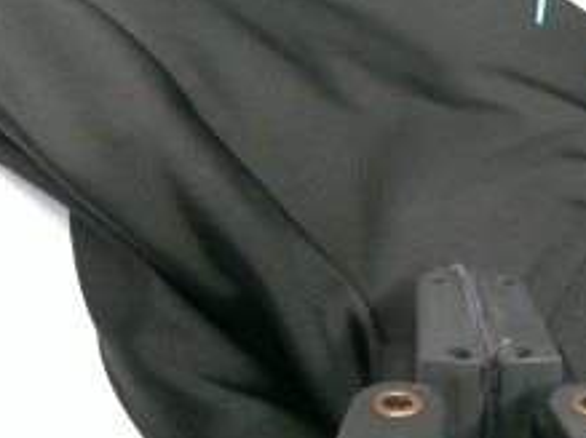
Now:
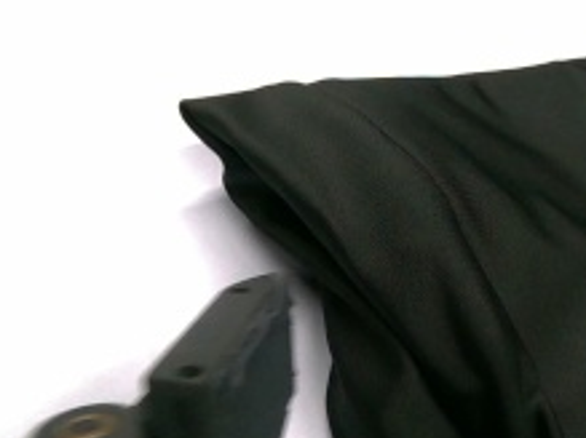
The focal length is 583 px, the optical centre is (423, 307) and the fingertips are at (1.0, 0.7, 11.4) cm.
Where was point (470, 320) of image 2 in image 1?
[209, 211]
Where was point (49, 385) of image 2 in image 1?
out of view
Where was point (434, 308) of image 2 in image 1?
[163, 202]
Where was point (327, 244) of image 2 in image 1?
[17, 140]
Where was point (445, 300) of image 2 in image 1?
[174, 191]
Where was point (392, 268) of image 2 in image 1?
[100, 159]
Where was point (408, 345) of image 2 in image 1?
[140, 250]
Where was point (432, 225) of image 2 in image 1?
[144, 99]
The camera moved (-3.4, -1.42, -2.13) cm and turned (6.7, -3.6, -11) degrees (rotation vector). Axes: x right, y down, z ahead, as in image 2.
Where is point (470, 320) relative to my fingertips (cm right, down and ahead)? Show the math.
In image 1: (209, 211)
Lens distortion: small
Without the rotation = (209, 211) rotated by (-6.7, 3.6, 11) degrees = (267, 247)
Disparity in x = 267 - 470 = -203 px
Pixels from centre = 267 - 423 = -156 px
Depth = (focal length · move right - pixels from centre · move ahead) / disparity = (583 · (-3.4) - (-156) · (-2.13)) / (-203) = (-1982.2 - 332.28) / (-203) = -2314.48 / (-203) = 11.4 cm
Right of the camera = (x - centre x) · depth / focal length = (470 - 423) · 11.4 / 583 = 0.9 cm
Down from the camera = (y - centre y) · depth / focal length = (320 - 307) · 11.4 / 583 = 0.3 cm
Offset = (right, down, depth) - fingertips = (0.9, 0.3, 11.4) - (1.0, 0.7, 11.4) = (-0.1, -0.4, 0.0) cm
Is that point where the fingertips would close? yes
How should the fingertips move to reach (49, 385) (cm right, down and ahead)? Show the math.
In image 1: out of view, so can't triangulate
Depth ≈ 11.9 cm
Right of the camera = (x - centre x) · depth / focal length = (49 - 423) · 11.9 / 583 = -7.6 cm
Down from the camera = (y - centre y) · depth / focal length = (385 - 307) · 11.9 / 583 = 1.6 cm
Offset = (right, down, depth) - fingertips = (-7.6, 1.6, 11.9) - (1.0, 0.7, 11.4) = (-8.6, 0.9, 0.5) cm
Is that point where the fingertips would close? no
